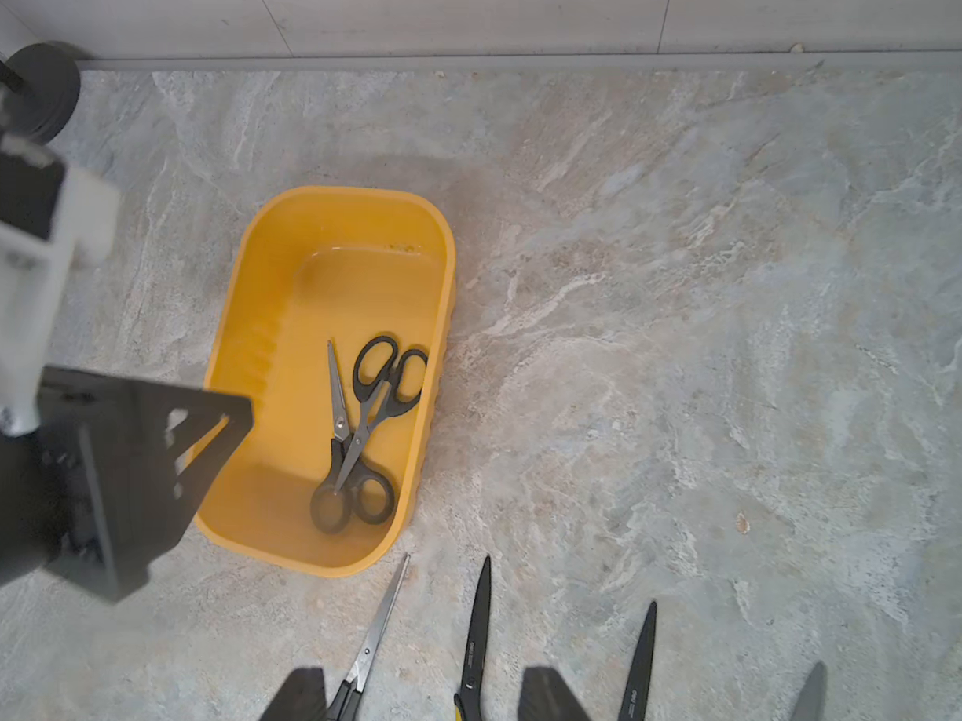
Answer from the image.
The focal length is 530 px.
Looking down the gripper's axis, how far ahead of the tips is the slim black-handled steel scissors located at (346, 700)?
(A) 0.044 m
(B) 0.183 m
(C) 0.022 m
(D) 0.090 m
B

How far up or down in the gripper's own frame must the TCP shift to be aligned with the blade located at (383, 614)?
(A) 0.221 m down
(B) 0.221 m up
A

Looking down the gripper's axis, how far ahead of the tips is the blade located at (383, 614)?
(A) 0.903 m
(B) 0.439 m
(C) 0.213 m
C

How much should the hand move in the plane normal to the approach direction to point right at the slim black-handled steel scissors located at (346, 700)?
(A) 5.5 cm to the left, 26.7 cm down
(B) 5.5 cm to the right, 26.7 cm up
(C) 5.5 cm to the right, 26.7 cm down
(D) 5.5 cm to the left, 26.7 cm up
A

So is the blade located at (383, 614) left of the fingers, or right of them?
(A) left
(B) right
A

